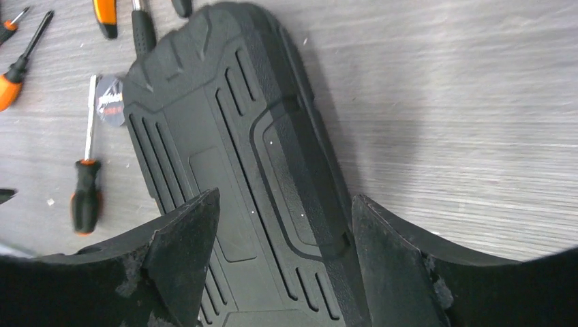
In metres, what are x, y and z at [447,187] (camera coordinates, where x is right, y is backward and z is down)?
(0.107, -0.201, 0.015)

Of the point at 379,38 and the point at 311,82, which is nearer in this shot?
the point at 379,38

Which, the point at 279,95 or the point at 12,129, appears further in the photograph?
the point at 12,129

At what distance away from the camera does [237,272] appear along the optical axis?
207 millimetres

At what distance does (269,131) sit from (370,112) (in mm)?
82

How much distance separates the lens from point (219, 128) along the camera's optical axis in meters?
0.19

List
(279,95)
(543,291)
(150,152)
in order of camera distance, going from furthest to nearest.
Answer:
(150,152)
(279,95)
(543,291)

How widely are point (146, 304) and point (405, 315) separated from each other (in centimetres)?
6.9

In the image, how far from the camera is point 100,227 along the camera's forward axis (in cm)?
38.7

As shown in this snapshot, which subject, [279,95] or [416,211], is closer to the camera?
[279,95]

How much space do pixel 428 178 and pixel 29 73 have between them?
0.50 m

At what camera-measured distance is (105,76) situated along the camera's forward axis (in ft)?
0.99

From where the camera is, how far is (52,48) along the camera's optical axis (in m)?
0.36

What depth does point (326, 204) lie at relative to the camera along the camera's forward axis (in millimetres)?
183

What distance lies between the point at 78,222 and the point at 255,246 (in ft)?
0.94

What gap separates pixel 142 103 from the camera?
0.22m

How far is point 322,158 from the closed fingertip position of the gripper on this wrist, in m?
0.05

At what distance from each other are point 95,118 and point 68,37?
0.10m

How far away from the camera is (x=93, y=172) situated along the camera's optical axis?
1.154ft

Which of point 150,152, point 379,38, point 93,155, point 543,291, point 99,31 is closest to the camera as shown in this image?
point 543,291

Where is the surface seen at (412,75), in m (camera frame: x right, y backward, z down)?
(0.082, -0.198, -0.060)

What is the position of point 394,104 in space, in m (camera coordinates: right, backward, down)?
(0.073, -0.206, -0.042)

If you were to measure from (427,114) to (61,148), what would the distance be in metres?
0.45

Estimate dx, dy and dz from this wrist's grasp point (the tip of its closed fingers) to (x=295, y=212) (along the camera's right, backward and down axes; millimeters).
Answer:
(6, -30, 13)

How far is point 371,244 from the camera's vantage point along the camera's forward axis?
0.11m

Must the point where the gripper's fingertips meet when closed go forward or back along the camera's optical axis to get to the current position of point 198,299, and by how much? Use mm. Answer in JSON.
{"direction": "back", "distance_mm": 32}

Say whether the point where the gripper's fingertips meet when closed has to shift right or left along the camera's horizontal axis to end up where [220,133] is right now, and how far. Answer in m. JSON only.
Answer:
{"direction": "left", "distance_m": 0.042}
